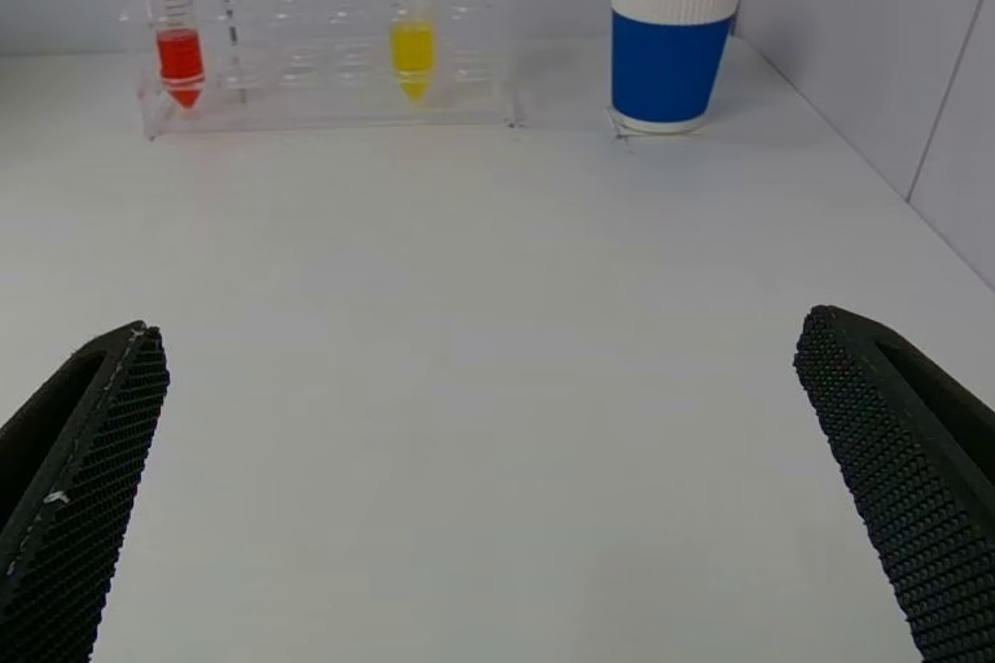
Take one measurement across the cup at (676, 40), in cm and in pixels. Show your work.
Physical size ≈ 6.3 cm
Edge pixels: (612, 40), (724, 40)
Apparent size = 724 - 612 = 112 px
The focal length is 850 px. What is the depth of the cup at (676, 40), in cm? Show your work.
Distance from the camera = focal length · physical size / apparent size = 850 · 6.3 / 112 = 47.8 cm
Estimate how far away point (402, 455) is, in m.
0.305
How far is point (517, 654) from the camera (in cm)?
24.0
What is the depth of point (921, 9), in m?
0.422
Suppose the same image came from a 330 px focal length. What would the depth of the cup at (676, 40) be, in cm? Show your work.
Distance from the camera = focal length · physical size / apparent size = 330 · 6.3 / 112 = 18.6 cm
